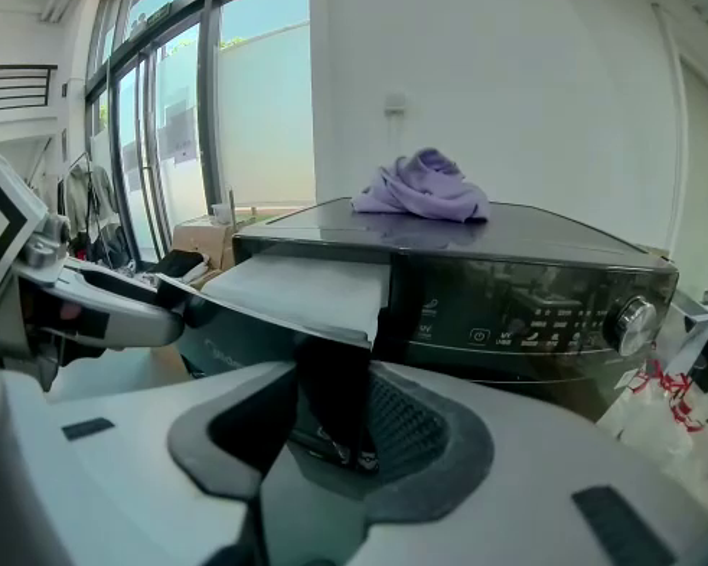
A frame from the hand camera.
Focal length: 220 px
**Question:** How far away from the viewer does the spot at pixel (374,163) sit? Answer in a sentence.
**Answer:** From where the picture was taken, the spot at pixel (374,163) is about 33.9 inches away.

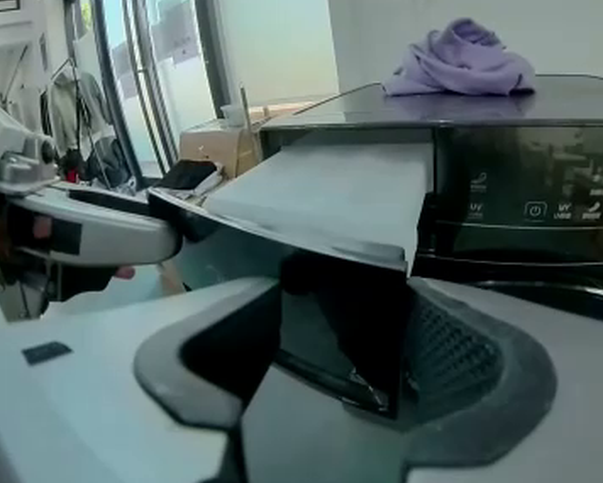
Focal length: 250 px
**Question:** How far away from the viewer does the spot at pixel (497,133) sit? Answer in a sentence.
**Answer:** From where the picture was taken, the spot at pixel (497,133) is about 5.7 inches away.

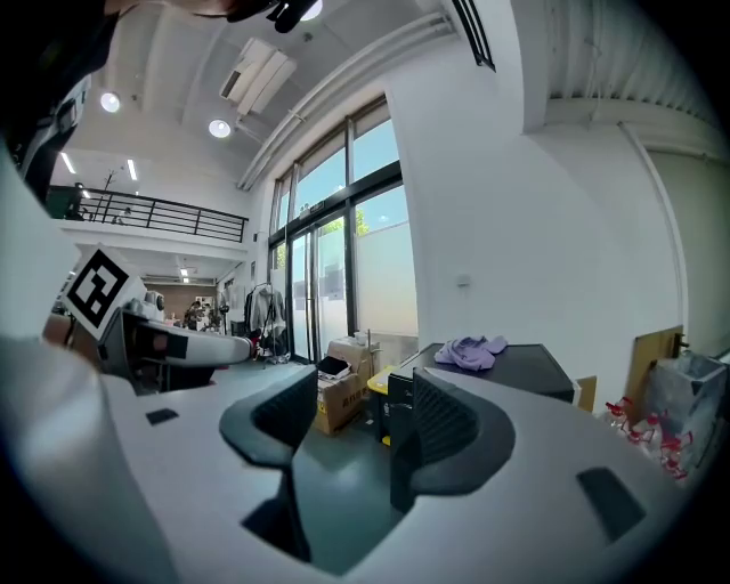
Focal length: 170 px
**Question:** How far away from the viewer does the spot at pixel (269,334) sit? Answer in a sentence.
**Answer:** From where the picture was taken, the spot at pixel (269,334) is about 109.2 inches away.

